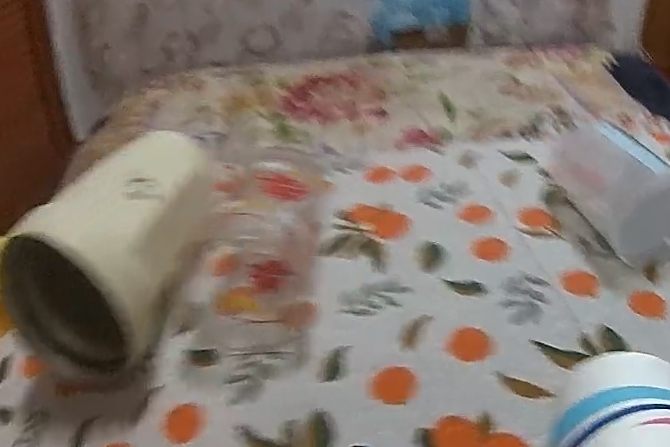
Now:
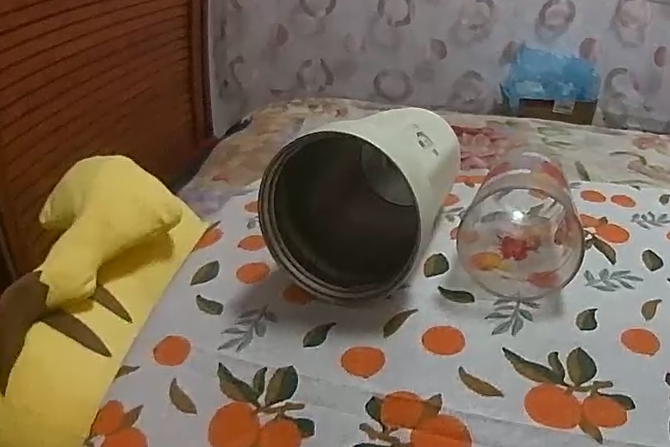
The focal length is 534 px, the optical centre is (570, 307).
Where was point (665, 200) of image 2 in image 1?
[468, 160]
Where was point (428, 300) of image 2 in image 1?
[174, 370]
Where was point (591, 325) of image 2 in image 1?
[338, 372]
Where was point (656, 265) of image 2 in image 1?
[435, 262]
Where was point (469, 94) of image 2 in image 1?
[340, 35]
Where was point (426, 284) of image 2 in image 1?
[173, 349]
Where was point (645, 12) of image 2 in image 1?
out of view
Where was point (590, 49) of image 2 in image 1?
out of view
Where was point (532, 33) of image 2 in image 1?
out of view
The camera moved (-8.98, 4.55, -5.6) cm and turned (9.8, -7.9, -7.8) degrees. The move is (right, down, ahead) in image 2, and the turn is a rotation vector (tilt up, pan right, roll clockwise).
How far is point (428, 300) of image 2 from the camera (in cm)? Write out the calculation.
Match in image 1: (174, 370)
Lens distortion: too large to triangulate
Depth by eye ≈ 27.7 cm
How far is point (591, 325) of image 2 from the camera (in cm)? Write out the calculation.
Match in image 1: (338, 372)
Lens distortion: too large to triangulate
Depth by eye ≈ 28.4 cm
